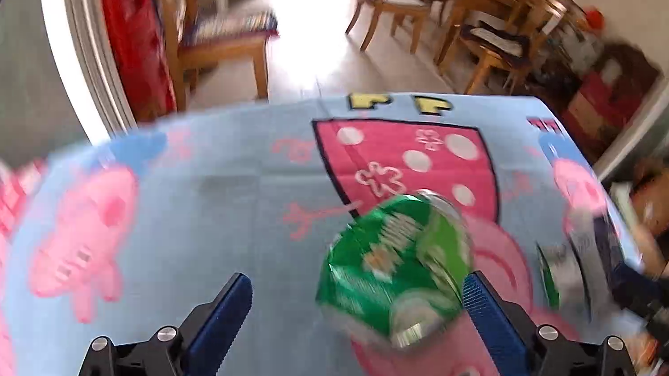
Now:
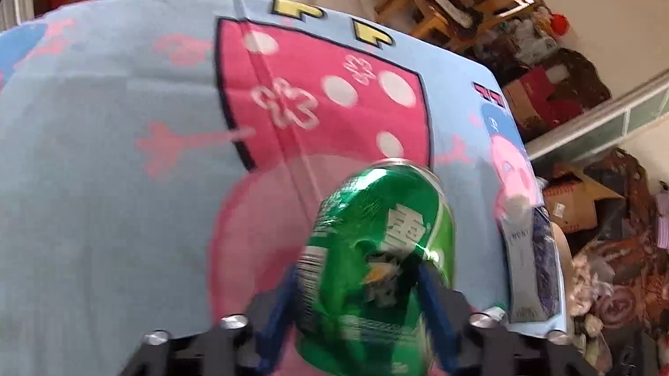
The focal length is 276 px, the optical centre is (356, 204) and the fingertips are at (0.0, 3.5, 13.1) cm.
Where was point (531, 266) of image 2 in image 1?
[601, 269]
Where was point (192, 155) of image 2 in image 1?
[323, 223]
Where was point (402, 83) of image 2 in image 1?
[465, 140]
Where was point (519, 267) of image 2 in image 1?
[591, 272]
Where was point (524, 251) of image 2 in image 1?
[593, 258]
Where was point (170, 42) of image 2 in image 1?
[282, 145]
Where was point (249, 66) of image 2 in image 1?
[347, 156]
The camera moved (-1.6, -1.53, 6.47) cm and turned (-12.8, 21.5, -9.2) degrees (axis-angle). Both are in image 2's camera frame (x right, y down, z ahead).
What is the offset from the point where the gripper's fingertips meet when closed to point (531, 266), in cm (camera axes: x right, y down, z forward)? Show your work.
Match in image 1: (601, 269)
Lens distortion: too large to triangulate
Depth by eye: about 22.3 cm
Right of the camera: about 17.0 cm
Down from the camera: about 6.0 cm
From the fingertips = (right, down, depth) - fingertips = (17.0, 6.0, 22.3) - (0.0, 3.5, 13.1) = (17.0, 2.5, 9.2) cm
Between the fingers? no
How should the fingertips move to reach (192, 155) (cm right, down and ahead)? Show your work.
Match in image 1: (323, 223)
Lens distortion: too large to triangulate
Depth by eye: about 12.5 cm
Right of the camera: about -8.6 cm
Down from the camera: about -2.5 cm
From the fingertips = (right, down, depth) - fingertips = (-8.6, -2.5, 12.5) - (0.0, 3.5, 13.1) = (-8.6, -6.0, -0.6) cm
Between the fingers? no
